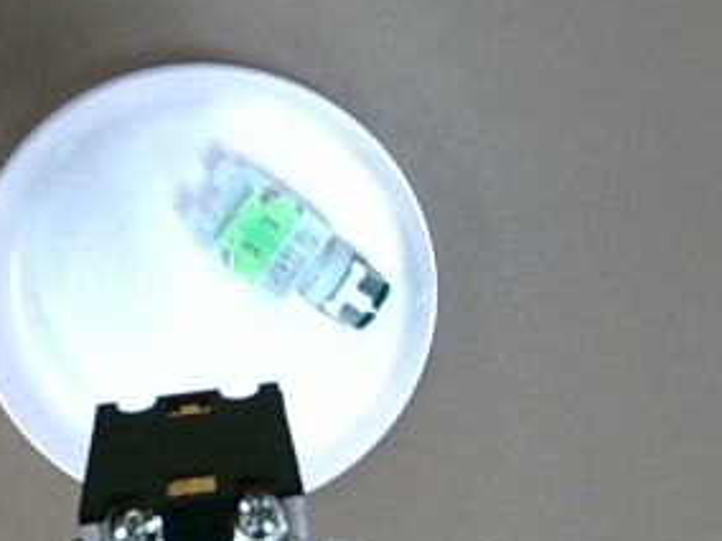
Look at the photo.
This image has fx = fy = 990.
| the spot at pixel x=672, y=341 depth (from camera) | 0.44 m |
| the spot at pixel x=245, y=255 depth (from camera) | 0.37 m |
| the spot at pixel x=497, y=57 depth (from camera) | 0.39 m |
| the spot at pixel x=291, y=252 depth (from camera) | 0.37 m |
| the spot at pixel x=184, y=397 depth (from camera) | 0.15 m |
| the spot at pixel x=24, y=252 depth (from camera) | 0.38 m |
